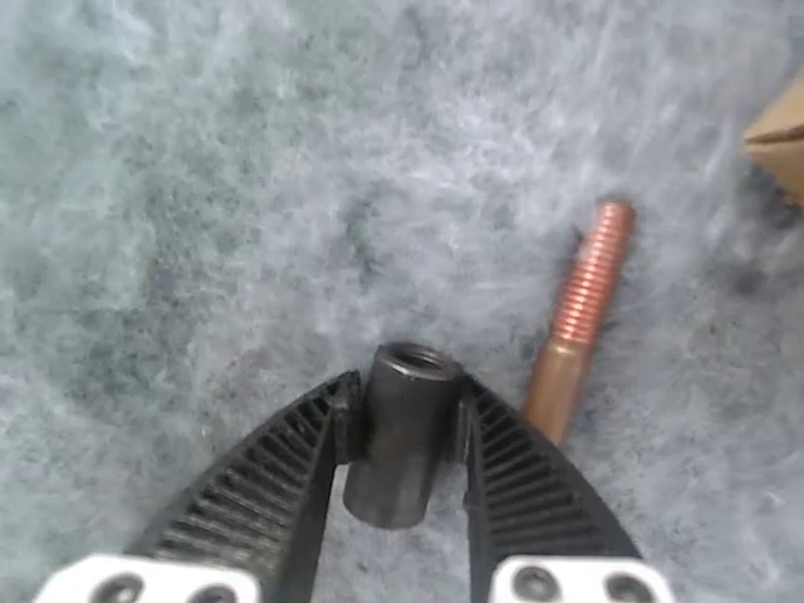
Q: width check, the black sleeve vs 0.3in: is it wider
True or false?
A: true
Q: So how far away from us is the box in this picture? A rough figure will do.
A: approximately 4in
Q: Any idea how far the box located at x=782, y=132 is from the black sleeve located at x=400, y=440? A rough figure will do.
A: approximately 3in
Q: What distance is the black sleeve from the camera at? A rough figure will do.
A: approximately 4in
